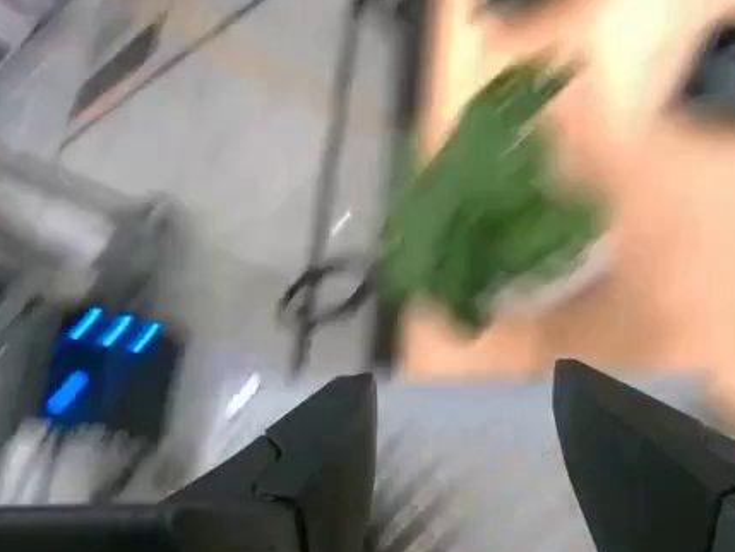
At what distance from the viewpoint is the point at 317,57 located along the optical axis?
7.717ft

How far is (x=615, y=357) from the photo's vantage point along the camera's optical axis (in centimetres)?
30.7

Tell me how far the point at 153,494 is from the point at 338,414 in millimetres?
2353

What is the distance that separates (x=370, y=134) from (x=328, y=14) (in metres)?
0.821

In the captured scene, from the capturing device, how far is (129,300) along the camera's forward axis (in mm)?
2722

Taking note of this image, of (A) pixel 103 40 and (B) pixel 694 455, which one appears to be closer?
(B) pixel 694 455

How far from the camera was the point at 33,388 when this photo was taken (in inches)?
77.44

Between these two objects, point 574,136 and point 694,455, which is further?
point 574,136

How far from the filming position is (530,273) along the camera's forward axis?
249 millimetres

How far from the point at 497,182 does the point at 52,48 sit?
6.707 meters

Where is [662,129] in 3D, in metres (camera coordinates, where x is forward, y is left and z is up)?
(0.330, -0.182, 0.091)

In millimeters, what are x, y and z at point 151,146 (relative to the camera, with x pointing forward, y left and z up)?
(3262, 1222, 737)

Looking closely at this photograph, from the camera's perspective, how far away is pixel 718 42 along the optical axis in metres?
0.315

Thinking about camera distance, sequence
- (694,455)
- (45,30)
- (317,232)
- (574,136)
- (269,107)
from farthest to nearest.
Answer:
(45,30)
(269,107)
(317,232)
(574,136)
(694,455)

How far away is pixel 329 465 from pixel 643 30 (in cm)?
39.7

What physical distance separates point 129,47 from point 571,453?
15.757ft

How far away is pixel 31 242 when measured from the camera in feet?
9.497

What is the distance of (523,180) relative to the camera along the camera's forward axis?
24.2 centimetres

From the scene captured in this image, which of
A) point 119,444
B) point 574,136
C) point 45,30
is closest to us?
point 574,136

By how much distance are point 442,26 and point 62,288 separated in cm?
298.0

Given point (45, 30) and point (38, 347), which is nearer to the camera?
point (38, 347)

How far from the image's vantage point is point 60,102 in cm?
494.2

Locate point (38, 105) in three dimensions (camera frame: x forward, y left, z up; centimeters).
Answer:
(531.5, 300.8, 156.6)
